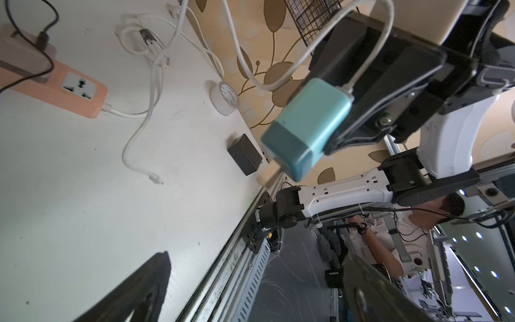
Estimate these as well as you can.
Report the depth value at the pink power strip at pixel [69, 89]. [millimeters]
about 254 mm
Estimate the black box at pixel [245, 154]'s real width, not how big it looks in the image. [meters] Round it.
about 0.08 m
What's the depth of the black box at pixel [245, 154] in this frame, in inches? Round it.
about 21 in
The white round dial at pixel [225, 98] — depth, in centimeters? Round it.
about 56 cm
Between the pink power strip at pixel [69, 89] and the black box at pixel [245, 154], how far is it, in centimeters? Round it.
about 37 cm
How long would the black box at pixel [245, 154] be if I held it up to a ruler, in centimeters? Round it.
about 11 cm
